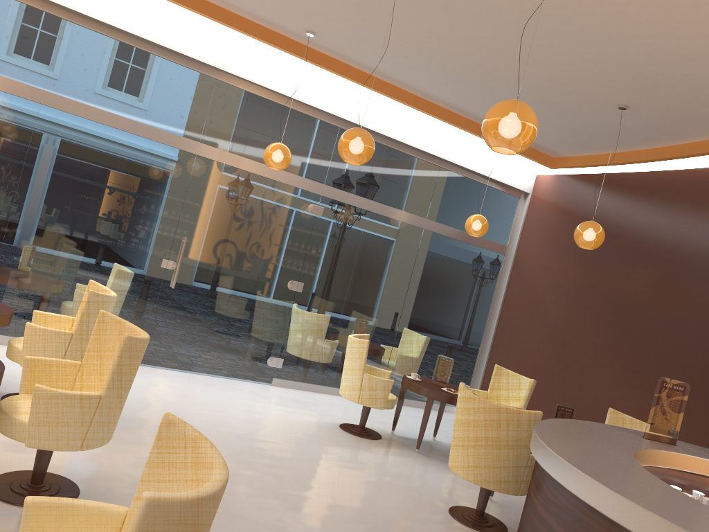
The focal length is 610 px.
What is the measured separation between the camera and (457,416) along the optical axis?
4864 millimetres

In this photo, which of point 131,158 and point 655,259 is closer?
point 131,158

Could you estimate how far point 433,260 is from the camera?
8.73 m

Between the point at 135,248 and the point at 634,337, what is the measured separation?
5823mm

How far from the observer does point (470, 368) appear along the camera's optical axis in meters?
9.27

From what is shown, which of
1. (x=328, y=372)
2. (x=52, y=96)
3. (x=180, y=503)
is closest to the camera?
(x=180, y=503)

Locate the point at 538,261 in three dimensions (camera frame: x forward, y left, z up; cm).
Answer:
(888, -266, 7)

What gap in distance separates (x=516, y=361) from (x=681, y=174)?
3.29 m

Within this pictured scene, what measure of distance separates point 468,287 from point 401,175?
2.00 meters

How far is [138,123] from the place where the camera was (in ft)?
22.0

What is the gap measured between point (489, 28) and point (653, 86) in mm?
1639

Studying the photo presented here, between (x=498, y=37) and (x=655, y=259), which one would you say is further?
(x=655, y=259)

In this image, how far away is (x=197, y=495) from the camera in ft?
5.17

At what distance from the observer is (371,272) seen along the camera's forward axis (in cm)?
829

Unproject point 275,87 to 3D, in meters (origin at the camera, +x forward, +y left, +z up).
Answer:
(7.29, 0.93, 2.12)

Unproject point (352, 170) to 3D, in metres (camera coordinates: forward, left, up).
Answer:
(7.98, 0.02, 1.25)

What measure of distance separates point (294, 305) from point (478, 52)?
3742 millimetres

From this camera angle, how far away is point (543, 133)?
7862 millimetres

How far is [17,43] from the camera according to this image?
6.11m

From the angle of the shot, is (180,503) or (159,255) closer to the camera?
(180,503)

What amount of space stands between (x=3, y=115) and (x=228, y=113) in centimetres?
230

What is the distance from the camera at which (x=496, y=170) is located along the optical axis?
896 centimetres

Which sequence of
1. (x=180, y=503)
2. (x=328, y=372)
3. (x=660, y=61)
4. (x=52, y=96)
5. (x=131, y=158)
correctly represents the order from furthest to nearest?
(x=328, y=372) > (x=131, y=158) > (x=52, y=96) > (x=660, y=61) > (x=180, y=503)
